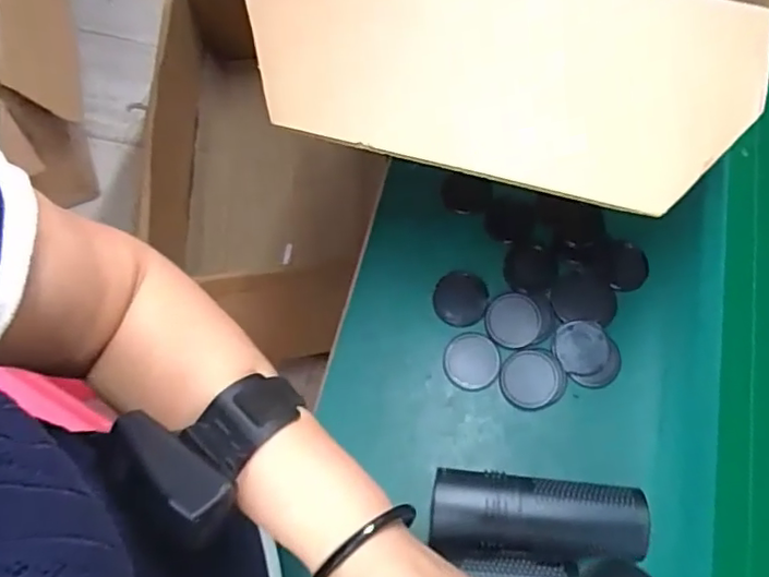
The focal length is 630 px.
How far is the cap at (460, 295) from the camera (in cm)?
59.2
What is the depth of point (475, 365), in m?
0.569
